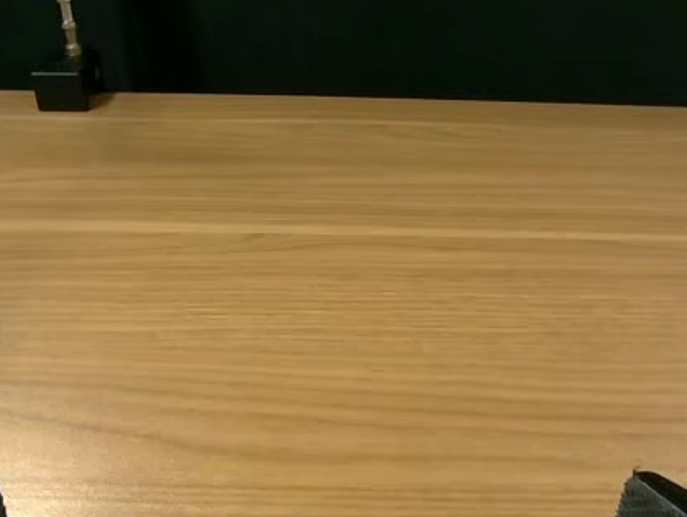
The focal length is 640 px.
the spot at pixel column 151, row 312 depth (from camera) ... 0.342 m
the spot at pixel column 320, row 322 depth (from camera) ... 0.343 m
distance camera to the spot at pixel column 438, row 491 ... 0.261 m
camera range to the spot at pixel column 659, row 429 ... 0.296 m
